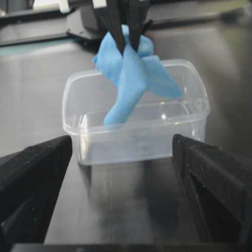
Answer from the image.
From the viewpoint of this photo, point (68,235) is 45.5 cm away.
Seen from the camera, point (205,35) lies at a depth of 80.9 cm.
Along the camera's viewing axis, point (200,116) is 48.6 cm out.
